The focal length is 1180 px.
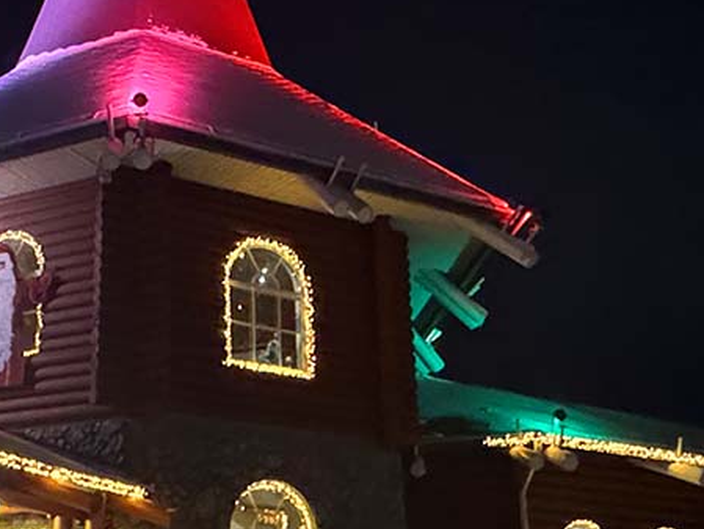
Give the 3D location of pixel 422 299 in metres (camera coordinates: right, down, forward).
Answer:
(1.16, 0.58, 20.79)

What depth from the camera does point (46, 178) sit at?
15.4 metres

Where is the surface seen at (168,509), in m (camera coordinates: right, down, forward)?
(-2.17, 2.88, 13.87)

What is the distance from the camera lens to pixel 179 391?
14.6m

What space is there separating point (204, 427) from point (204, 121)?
3890 mm

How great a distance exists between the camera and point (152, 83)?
15.8 meters

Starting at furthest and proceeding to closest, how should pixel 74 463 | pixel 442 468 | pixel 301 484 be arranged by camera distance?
pixel 442 468
pixel 301 484
pixel 74 463

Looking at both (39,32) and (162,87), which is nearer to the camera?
(162,87)

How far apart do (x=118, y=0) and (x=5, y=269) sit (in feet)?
19.0

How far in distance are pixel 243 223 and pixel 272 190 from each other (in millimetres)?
627

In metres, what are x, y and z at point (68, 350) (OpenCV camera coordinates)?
(-3.59, 1.09, 14.68)

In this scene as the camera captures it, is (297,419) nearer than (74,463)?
No

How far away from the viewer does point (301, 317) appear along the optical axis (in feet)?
53.0

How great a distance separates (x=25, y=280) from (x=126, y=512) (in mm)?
3460

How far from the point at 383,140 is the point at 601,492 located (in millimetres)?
6414

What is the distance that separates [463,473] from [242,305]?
4.63m

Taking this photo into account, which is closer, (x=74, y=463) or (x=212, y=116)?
(x=74, y=463)

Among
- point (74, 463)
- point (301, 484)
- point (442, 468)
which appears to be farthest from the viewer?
point (442, 468)

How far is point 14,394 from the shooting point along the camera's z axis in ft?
48.7

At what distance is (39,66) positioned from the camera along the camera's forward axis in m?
18.2

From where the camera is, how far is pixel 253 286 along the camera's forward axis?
15.9m

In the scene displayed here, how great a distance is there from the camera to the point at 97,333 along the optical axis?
1446 cm

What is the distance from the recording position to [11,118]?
1560cm
